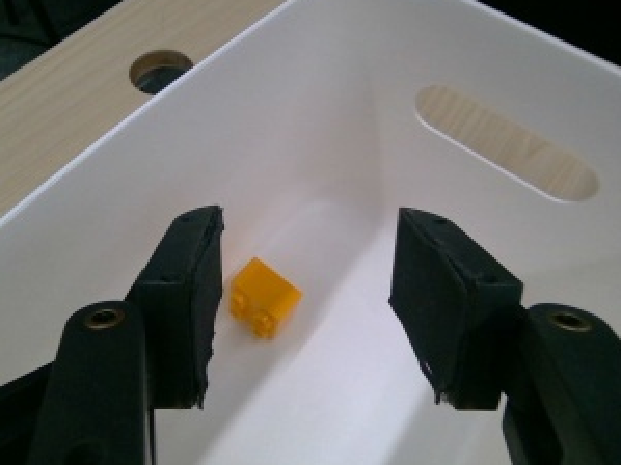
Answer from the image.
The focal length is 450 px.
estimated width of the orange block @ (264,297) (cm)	3.3
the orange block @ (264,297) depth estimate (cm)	22.2
